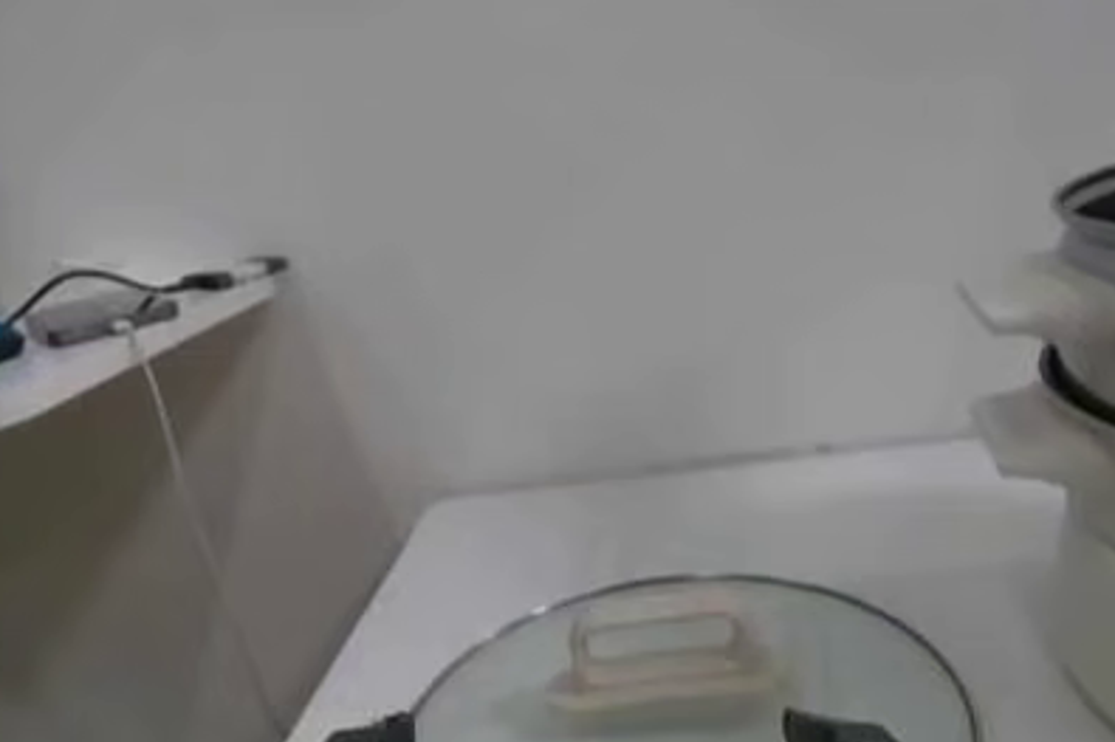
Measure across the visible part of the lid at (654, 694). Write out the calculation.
True size ≈ 28.0 cm
Endpoints: (426, 699), (965, 689)
Apparent size = sqrt((965 - 426)^2 + (699 - 689)^2) = 539 px
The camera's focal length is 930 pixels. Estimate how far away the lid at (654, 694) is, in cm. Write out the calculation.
Distance from the camera = focal length * true size / apparent size = 930 * 28.0 / 539 = 48.3 cm
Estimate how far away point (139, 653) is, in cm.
92.7
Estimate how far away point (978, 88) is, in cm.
62.9
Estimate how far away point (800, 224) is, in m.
0.68
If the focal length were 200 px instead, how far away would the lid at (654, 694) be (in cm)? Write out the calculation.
Distance from the camera = focal length * true size / apparent size = 200 * 28.0 / 539 = 10.4 cm
